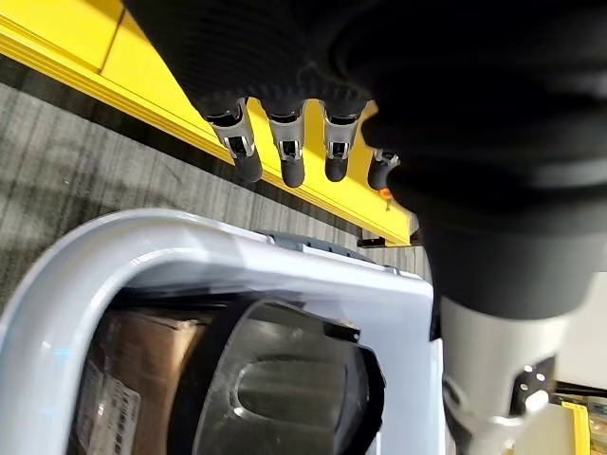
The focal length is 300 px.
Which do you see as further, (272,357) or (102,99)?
(102,99)

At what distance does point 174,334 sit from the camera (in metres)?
0.20

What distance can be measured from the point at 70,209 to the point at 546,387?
1.911 feet

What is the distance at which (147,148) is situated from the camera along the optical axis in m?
0.53

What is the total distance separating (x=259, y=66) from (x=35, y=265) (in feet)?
0.36

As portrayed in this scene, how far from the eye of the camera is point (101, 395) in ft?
0.78

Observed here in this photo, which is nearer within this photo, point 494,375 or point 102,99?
point 494,375

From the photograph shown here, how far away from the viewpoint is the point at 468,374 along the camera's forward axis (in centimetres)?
7.2

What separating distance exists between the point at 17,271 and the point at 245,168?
462 millimetres

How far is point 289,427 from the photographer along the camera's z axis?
249 millimetres

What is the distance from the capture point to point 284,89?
7.8 centimetres

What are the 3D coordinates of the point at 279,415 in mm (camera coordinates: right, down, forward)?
(-26, 142, 246)

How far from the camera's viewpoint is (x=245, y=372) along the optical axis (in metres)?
0.23

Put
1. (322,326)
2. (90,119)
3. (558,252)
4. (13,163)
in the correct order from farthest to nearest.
(90,119)
(13,163)
(322,326)
(558,252)

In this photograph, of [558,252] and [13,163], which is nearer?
[558,252]

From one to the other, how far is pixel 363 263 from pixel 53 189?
0.48 m

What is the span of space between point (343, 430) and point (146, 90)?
449mm

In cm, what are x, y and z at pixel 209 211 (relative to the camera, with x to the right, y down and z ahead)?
(-20.6, -6.7, 60.4)

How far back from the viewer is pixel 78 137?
1.535ft

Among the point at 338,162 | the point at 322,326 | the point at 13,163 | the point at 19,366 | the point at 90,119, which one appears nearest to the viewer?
the point at 19,366

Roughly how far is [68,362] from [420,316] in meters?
0.34

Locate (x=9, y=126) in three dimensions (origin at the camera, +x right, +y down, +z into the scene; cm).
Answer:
(-42.5, -16.7, 41.5)

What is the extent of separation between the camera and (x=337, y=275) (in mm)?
228
